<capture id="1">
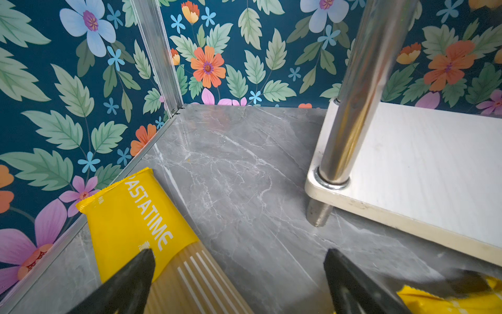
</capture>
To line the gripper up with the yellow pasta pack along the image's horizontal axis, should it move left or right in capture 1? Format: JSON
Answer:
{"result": "left"}
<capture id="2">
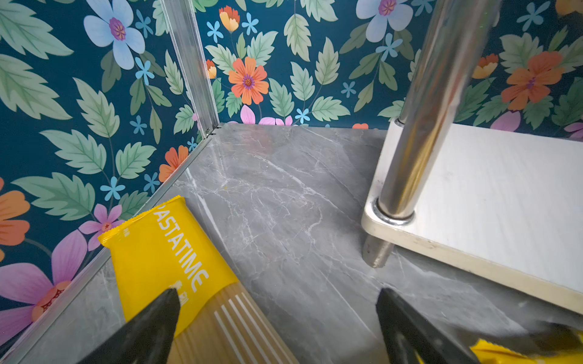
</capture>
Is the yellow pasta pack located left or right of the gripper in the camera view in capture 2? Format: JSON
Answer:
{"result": "left"}
